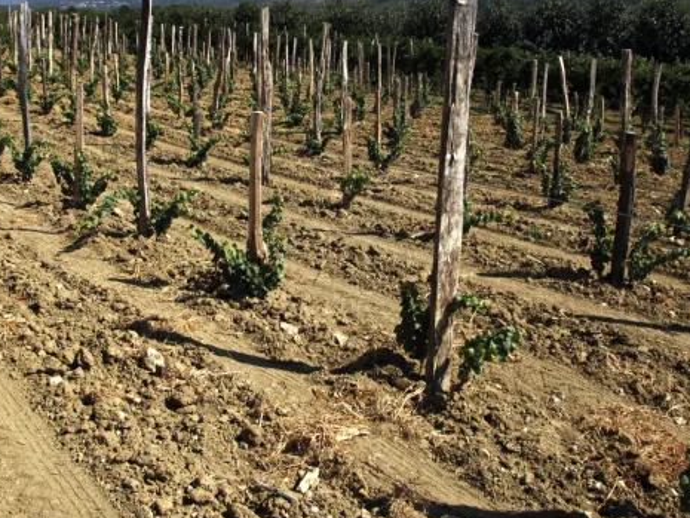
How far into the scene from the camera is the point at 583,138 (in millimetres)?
16367

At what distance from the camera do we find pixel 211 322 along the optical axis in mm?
7131

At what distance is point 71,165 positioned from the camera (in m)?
11.2

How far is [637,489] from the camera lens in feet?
16.0

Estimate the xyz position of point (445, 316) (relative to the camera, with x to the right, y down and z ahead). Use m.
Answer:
(0.73, 0.41, 5.59)

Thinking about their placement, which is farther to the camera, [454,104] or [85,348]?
[85,348]

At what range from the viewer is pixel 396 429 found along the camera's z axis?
5.46m

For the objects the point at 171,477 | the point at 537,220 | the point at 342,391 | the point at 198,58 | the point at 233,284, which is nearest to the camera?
the point at 171,477

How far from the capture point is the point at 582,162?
16.6 meters

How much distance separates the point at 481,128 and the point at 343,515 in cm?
1952

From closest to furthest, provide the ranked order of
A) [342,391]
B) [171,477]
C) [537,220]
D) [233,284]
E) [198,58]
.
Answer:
[171,477] < [342,391] < [233,284] < [537,220] < [198,58]

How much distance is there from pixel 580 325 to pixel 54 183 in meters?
8.68

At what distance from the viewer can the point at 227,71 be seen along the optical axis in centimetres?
2155

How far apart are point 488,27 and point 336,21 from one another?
10.6 m

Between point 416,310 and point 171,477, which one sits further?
point 416,310

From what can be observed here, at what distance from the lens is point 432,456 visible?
519 cm

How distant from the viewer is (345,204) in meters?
11.5

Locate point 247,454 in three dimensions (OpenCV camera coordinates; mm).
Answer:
(-639, 1268, 5089)

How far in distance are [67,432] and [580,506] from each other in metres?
3.34

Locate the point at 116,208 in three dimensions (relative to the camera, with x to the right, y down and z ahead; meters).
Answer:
(-3.22, -0.72, 10.80)

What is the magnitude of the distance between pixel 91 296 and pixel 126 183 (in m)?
5.47

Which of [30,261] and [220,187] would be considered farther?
[220,187]

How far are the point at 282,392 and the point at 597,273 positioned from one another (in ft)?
14.8
